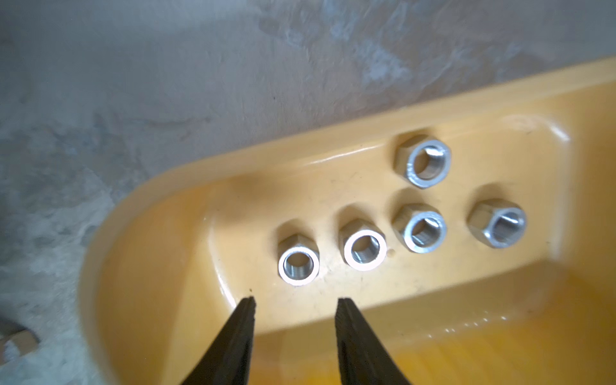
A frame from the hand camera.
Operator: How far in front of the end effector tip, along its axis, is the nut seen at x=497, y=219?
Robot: ~37 mm.
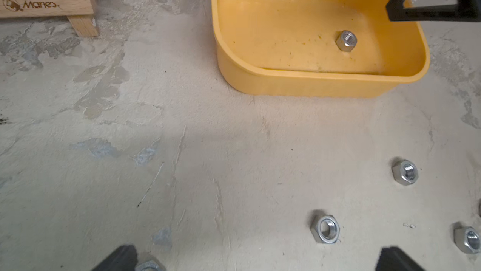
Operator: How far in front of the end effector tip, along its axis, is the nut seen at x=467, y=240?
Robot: ~126 mm.
